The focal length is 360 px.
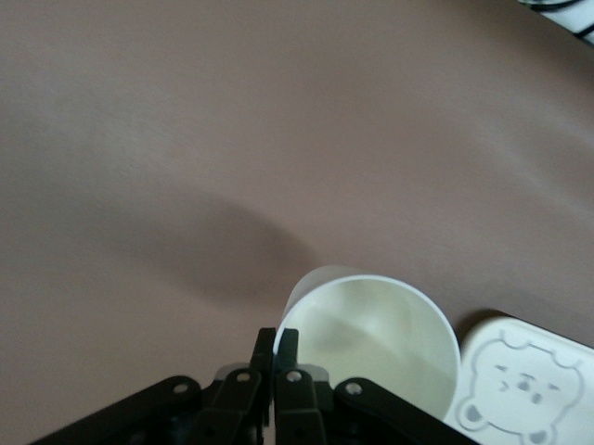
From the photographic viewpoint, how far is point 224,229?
0.893ft

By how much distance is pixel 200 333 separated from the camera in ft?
0.908

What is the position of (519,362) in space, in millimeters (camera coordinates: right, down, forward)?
(182, 113, 296)

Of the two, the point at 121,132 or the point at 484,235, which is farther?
the point at 484,235

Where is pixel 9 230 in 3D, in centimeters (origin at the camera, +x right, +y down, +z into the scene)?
(-21.2, 0.3, 26.0)

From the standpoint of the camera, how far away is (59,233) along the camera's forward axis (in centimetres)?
26.3

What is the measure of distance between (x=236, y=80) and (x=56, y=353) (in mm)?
246

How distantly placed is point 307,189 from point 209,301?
0.114m

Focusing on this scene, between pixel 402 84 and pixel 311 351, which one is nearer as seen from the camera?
pixel 311 351

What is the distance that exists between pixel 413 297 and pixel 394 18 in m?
0.220

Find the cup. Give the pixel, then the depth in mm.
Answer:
[380, 334], 197 mm

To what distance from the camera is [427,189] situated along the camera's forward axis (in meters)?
0.282

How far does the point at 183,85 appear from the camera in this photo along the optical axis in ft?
0.860

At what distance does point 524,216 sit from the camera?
0.952 ft

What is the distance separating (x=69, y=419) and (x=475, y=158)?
376mm

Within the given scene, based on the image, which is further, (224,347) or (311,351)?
(224,347)

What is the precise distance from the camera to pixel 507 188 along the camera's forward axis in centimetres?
28.7

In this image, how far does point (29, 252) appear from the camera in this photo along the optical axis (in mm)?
262
